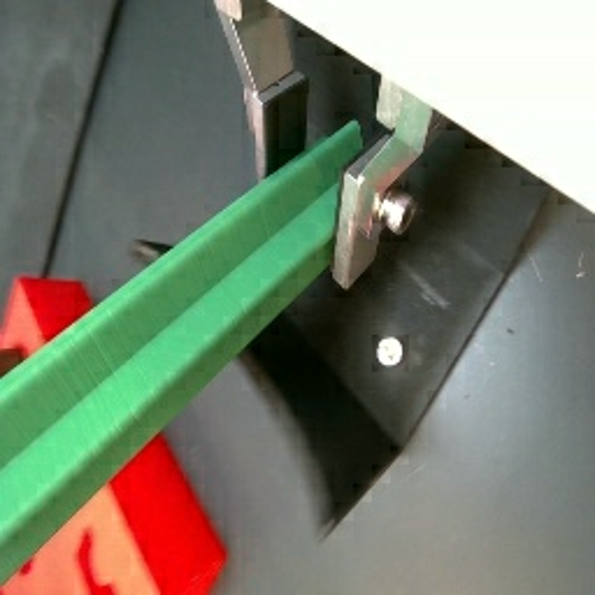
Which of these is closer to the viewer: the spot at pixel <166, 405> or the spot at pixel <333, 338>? spot at pixel <166, 405>
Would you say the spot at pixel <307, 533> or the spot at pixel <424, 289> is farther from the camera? spot at pixel <307, 533>
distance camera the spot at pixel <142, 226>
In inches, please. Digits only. 11
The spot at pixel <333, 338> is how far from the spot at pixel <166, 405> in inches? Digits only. 4
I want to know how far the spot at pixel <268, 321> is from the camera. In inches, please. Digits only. 5
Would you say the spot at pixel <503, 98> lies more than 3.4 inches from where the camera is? no
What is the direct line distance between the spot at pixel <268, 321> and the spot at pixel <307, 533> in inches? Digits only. 4
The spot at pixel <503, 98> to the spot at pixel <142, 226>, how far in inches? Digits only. 10
